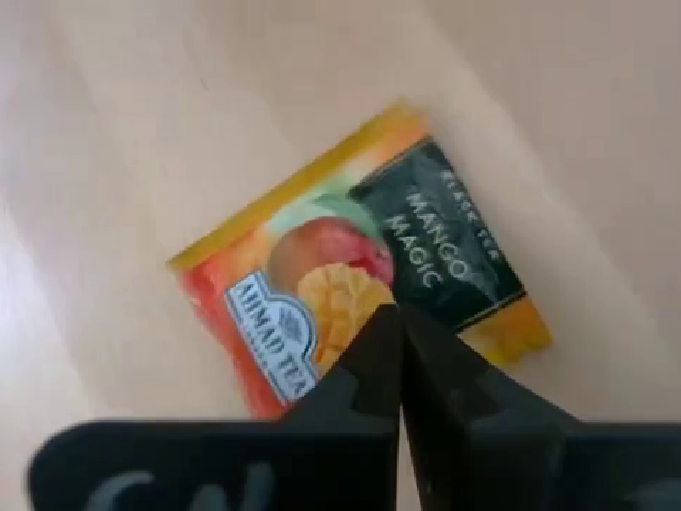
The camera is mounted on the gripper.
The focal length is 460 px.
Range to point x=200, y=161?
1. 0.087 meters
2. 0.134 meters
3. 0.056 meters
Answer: 2
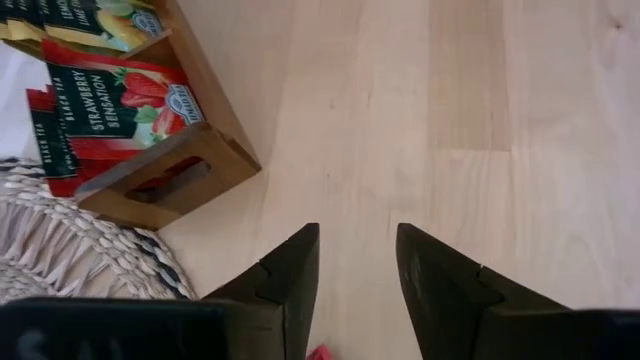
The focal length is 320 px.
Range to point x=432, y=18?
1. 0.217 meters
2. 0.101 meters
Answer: 1
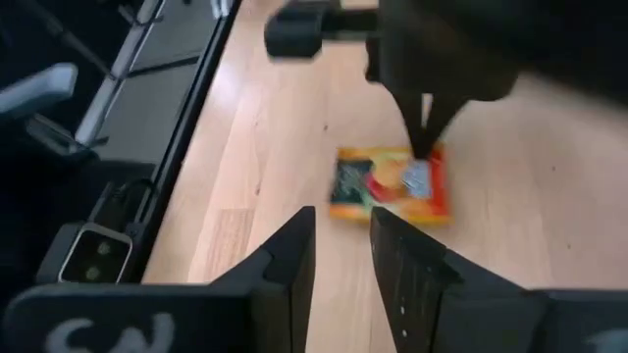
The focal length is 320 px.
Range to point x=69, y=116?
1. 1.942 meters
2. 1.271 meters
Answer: 1
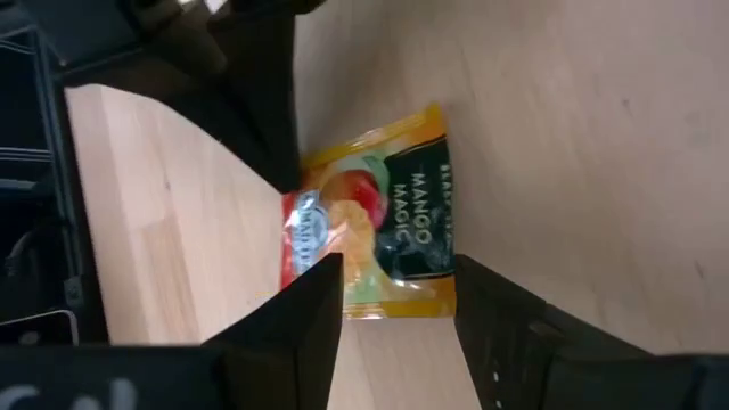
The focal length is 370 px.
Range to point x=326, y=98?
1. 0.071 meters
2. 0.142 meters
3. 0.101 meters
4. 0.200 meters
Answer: 2
